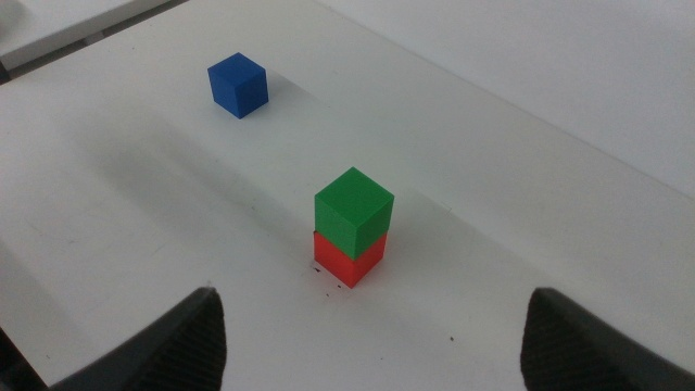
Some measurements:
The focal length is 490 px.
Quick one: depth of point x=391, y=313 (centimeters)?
47.4 centimetres.

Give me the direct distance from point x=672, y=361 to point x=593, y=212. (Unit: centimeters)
roughly 17.9 centimetres

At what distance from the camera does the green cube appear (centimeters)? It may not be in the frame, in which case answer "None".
The depth is 40.8 centimetres.

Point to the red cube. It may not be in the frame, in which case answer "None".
x=350, y=262

